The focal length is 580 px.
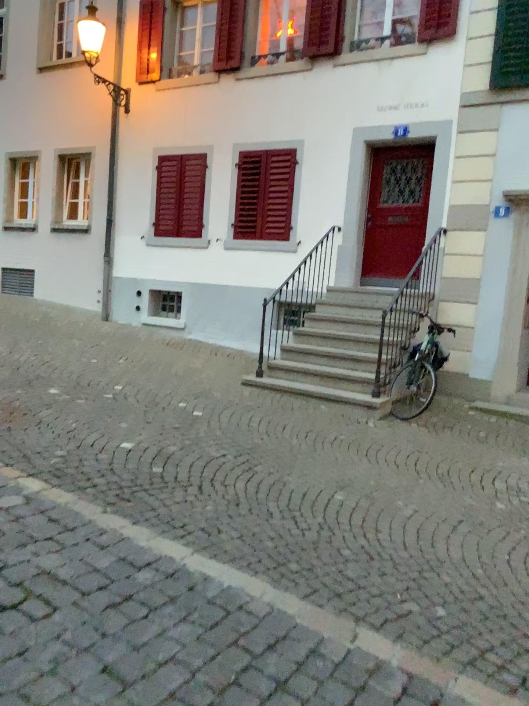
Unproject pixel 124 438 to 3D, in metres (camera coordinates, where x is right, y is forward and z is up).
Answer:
(-1.09, 4.57, -0.73)

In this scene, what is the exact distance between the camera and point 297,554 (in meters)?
3.12

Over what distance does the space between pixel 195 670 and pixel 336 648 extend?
0.61 m

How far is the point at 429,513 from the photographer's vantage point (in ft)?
13.0

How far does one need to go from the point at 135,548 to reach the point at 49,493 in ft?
2.58

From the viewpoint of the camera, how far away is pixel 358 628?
2.52 meters

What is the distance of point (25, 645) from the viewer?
202 centimetres

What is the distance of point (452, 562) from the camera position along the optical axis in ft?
10.7

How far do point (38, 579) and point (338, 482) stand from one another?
93.9 inches

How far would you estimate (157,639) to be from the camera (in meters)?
2.18

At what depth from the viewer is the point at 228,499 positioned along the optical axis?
3721mm

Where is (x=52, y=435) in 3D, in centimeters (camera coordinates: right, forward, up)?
(-158, 438, -68)

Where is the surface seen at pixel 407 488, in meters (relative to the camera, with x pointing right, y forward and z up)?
(1.08, 4.38, -1.07)

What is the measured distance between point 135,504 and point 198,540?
53cm

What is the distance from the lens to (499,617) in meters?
2.78

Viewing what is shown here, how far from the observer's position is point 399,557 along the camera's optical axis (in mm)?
3262
